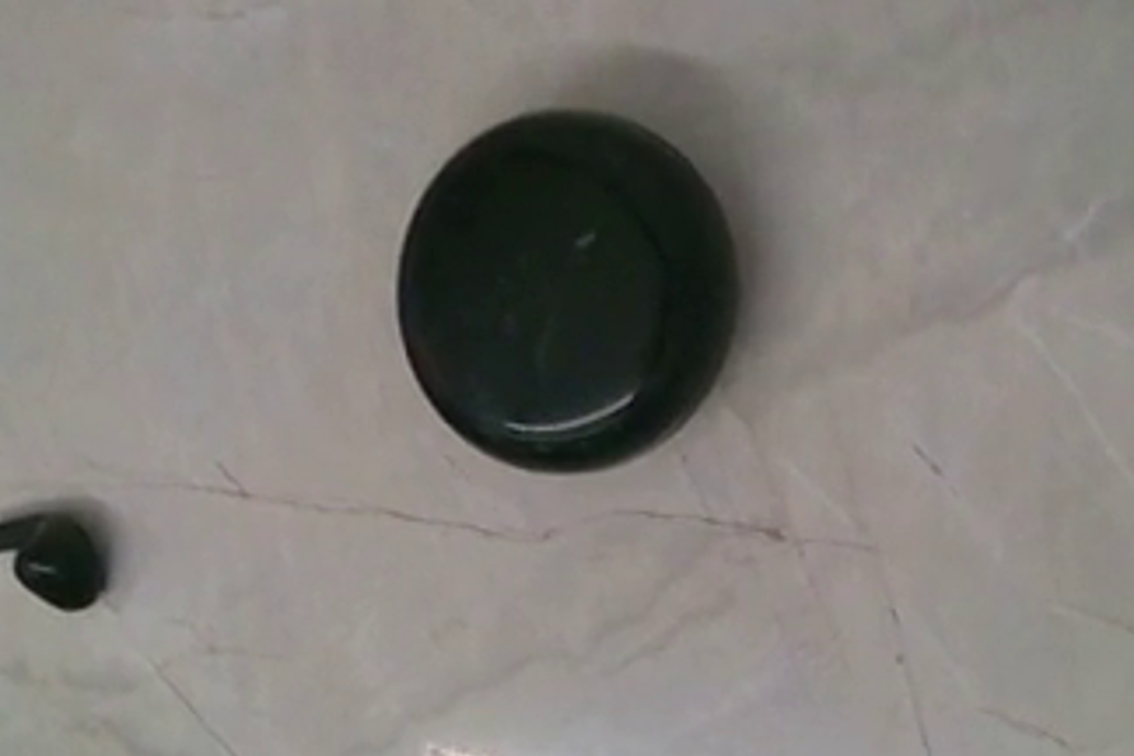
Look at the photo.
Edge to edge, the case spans 4.8 cm.
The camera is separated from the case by 18.1 cm.
